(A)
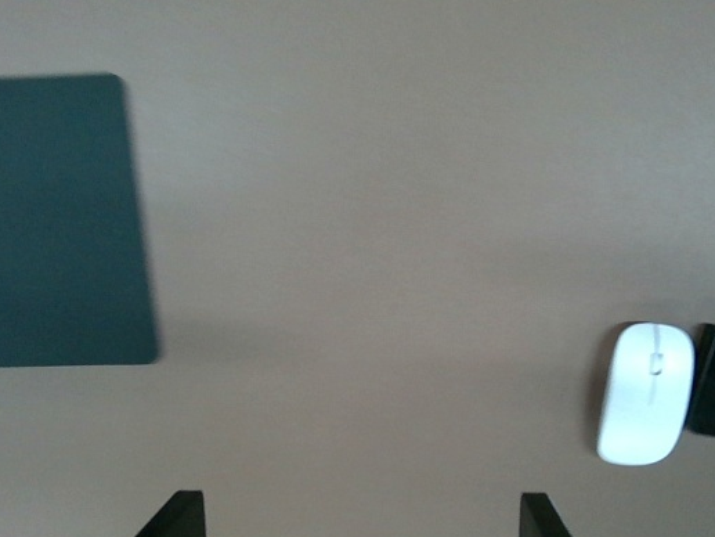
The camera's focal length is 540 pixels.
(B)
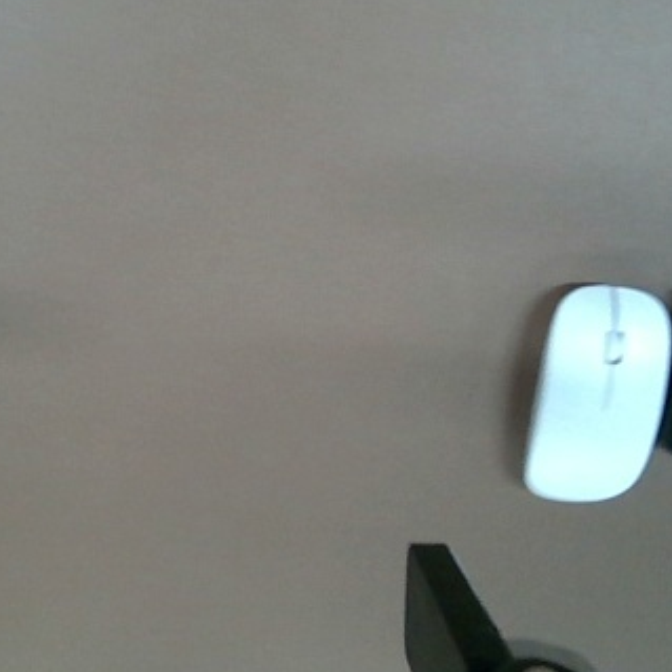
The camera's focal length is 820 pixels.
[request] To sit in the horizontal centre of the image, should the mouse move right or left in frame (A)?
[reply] left
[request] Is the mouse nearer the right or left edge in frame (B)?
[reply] right
